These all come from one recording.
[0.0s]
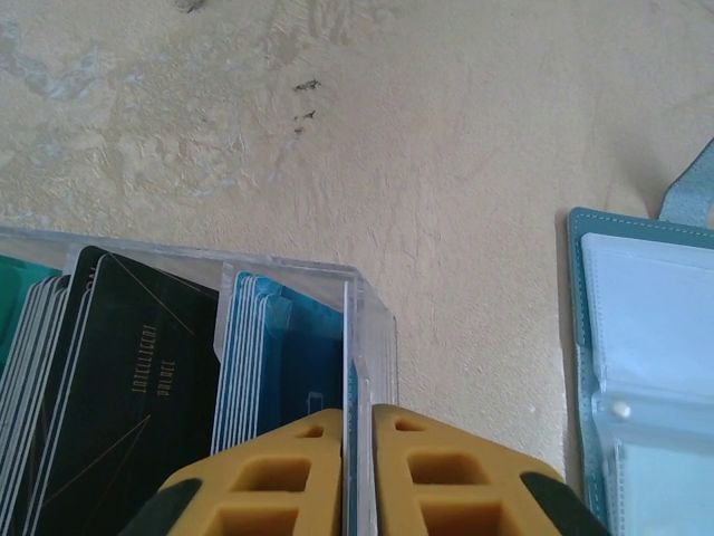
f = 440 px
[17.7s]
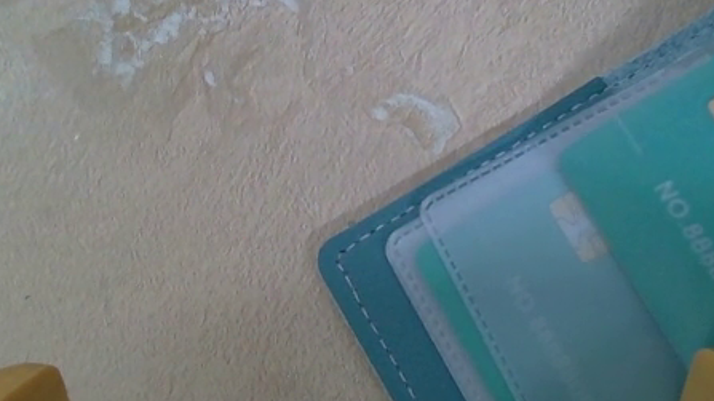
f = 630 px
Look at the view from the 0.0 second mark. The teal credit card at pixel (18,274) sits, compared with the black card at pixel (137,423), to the left in the photo.
